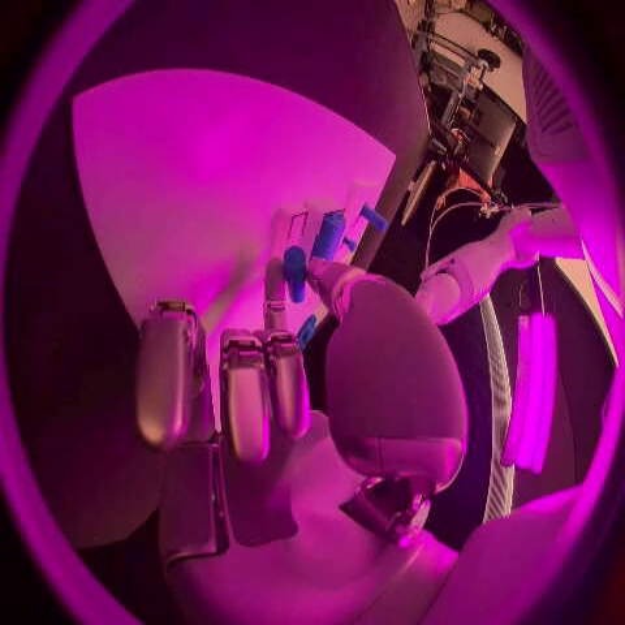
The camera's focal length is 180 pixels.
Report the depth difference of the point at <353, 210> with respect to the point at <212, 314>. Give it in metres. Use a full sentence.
Behind the point at <212, 314>, at a greater camera distance, sits the point at <353, 210>, by 0.106 m.

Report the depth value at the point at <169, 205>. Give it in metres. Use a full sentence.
From the lens, the point at <169, 205> is about 0.061 m away.

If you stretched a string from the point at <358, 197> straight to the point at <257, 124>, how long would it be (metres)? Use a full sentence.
A straight line from the point at <358, 197> to the point at <257, 124> would be 0.188 m long.

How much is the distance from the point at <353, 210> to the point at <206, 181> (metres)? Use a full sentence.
The Euclidean distance from the point at <353, 210> to the point at <206, 181> measures 0.209 m.

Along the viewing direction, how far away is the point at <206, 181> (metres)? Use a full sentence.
From where the picture was taken, the point at <206, 181> is about 0.069 m away.

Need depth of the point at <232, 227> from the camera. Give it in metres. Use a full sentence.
The camera is separated from the point at <232, 227> by 0.100 m.

